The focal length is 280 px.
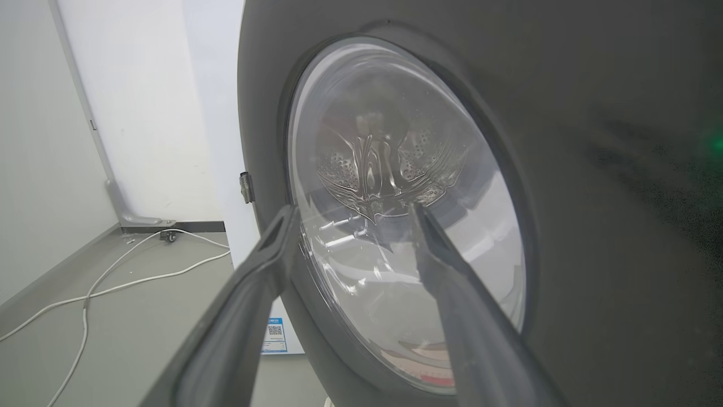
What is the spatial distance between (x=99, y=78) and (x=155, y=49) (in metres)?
0.23

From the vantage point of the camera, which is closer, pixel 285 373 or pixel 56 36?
pixel 285 373

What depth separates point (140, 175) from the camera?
1.04 meters

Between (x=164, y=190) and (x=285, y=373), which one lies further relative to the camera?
(x=164, y=190)

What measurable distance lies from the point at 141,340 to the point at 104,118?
0.77 meters

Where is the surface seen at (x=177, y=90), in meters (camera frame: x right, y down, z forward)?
(-0.616, -0.353, 0.918)

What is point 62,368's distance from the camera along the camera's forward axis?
1.984 ft

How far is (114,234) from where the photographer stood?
108.5 centimetres

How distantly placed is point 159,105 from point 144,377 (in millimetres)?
823

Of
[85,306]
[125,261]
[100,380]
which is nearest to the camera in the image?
[100,380]

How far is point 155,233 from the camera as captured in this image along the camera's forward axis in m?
1.12

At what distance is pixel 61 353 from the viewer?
2.095 feet

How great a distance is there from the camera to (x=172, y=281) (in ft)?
2.93

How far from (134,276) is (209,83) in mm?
876

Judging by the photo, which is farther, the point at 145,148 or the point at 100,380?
the point at 145,148

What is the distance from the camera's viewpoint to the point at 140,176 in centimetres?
103.6

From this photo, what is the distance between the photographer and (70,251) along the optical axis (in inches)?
34.53

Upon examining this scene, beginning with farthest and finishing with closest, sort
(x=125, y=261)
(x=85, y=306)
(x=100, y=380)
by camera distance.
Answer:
(x=125, y=261)
(x=85, y=306)
(x=100, y=380)

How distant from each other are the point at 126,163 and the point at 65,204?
0.767 feet

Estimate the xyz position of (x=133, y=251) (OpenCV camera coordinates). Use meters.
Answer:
(-0.872, 0.217, 1.039)

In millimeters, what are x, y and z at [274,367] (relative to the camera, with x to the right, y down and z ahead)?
(-194, 394, 624)

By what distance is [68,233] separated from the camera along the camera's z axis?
34.16 inches

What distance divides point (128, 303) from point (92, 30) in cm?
86.1
